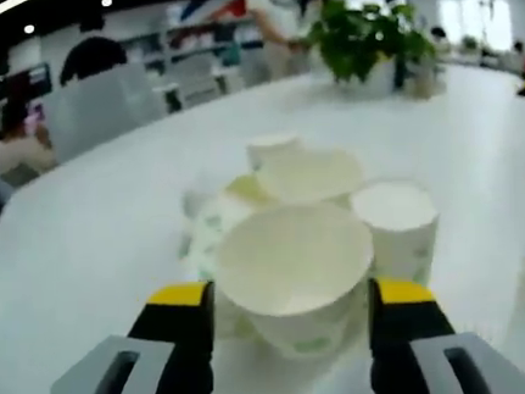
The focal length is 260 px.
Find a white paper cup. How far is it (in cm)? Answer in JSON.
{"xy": [297, 177], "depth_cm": 18.0}
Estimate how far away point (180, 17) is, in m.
4.236
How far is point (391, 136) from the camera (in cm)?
42.9
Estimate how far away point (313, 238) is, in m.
0.121
